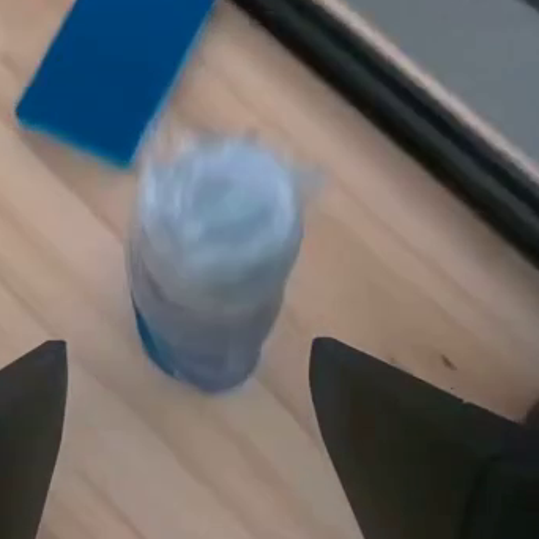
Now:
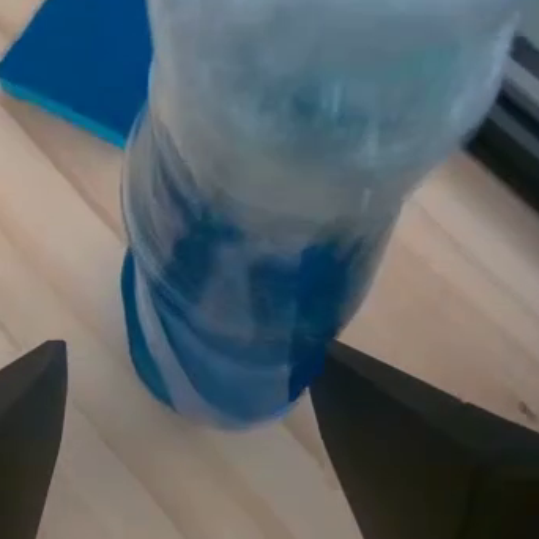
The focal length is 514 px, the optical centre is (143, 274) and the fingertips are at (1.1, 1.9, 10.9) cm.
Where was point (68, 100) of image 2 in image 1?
[78, 137]
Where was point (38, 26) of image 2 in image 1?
[46, 71]
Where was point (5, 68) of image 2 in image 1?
[23, 111]
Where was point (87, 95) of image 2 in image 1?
[91, 130]
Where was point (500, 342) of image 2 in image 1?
[417, 302]
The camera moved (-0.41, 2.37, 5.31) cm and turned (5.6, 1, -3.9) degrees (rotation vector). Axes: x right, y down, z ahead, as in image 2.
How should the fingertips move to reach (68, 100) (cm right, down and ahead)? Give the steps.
In image 1: (78, 137)
Lens distortion: small
Without the rotation = (78, 137) rotated by (-5.6, -1, 3.9) degrees = (78, 185)
Parallax in y = 185 − 100 = 85 px
Pixels from centre = 185 − 274 = -89 px
Depth = (focal length × move down − pixels from centre × move ahead) / parallax = (514 × 2.37 − (-89) × 5.31) / 85 = (1218.18 − (-472.59)) / 85 = 1690.77 / 85 = 19.9 cm
Right of the camera = (x − centre x) × depth / focal length = (68 − 143) × 19.9 / 514 = -2.9 cm
Down from the camera = (y − centre y) × depth / focal length = (100 − 274) × 19.9 / 514 = -6.7 cm
Offset = (right, down, depth) − fingertips = (-2.9, -6.7, 19.9) − (1.1, 1.9, 10.9) = (-4.0, -8.6, 9.0) cm
Between the fingers? no
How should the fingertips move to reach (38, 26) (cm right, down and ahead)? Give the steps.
In image 1: (46, 71)
Lens distortion: small
Without the rotation = (46, 71) rotated by (-5.6, -1, 3.9) degrees = (52, 120)
Parallax in y = 120 − 26 = 94 px
Pixels from centre = 120 − 274 = -154 px
Depth = (focal length × move down − pixels from centre × move ahead) / parallax = (514 × 2.37 − (-154) × 5.31) / 94 = (1218.18 − (-817.74)) / 94 = 2035.92 / 94 = 21.7 cm
Right of the camera = (x − centre x) × depth / focal length = (38 − 143) × 21.7 / 514 = -4.4 cm
Down from the camera = (y − centre y) × depth / focal length = (26 − 274) × 21.7 / 514 = -10.5 cm
Offset = (right, down, depth) − fingertips = (-4.4, -10.5, 21.7) − (1.1, 1.9, 10.9) = (-5.5, -12.4, 10.8) cm
Between the fingers? no
